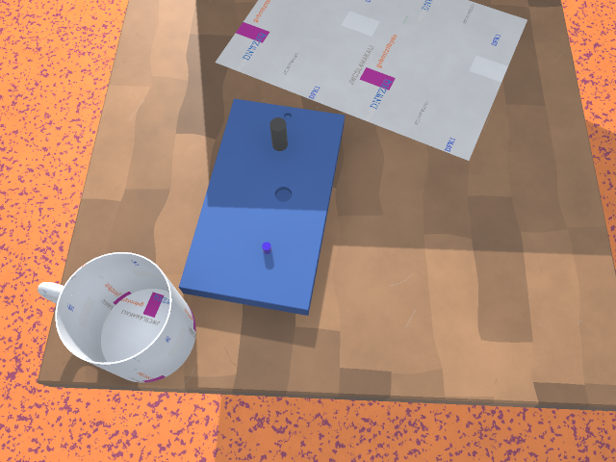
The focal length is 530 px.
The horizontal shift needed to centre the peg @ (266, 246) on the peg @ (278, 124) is 4.5 in.
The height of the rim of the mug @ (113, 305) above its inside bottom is 3.5 in.
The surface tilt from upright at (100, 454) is 90 degrees.
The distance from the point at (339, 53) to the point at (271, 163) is 6.7 in.
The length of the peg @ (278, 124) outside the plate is 1.4 in.
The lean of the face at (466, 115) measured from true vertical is 90 degrees.
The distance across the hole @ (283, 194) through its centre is 0.6 in.
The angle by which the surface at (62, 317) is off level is 90 degrees.
